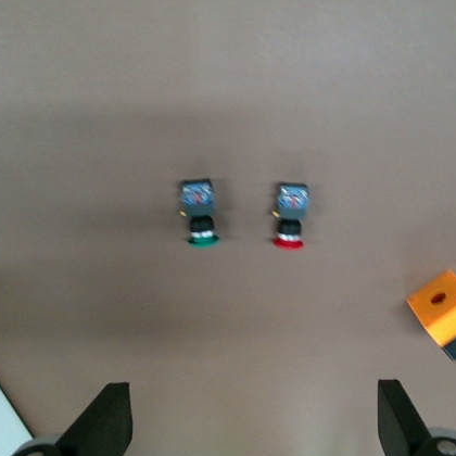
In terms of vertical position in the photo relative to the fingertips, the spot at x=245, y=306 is further up.
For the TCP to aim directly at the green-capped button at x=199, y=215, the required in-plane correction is 8.4 cm to the left and 4.4 cm up.
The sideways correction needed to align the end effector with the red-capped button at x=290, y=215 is 2.3 cm to the right.
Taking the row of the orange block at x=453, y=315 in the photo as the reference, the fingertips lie below it.
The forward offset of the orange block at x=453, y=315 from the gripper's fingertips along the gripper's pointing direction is 32.7 cm.
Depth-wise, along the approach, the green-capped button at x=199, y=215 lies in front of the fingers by 34.0 cm.
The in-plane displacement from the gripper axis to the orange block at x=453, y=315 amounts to 21.7 cm to the right and 7.4 cm down.
